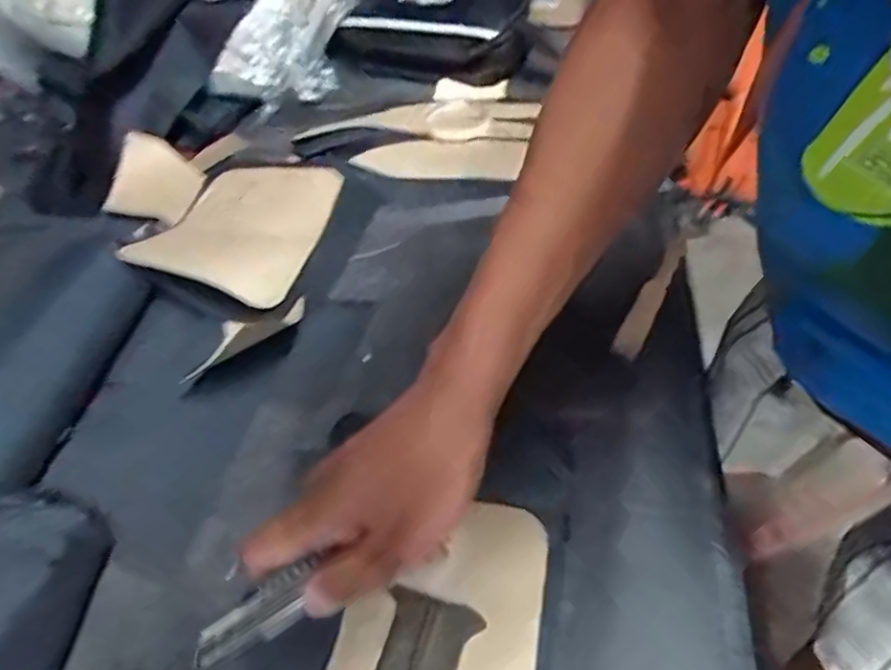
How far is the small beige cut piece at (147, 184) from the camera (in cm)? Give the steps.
Edges: (116, 167), (198, 194)
True span: about 10.0 cm
Span in pixels = sqrt((198 - 116)^2 + (194 - 167)^2) = 86 px
Focal length: about 610 px
Distance from the camera = focal length * true span / span in pixels = 610 * 10.0 / 86 = 70.9 cm
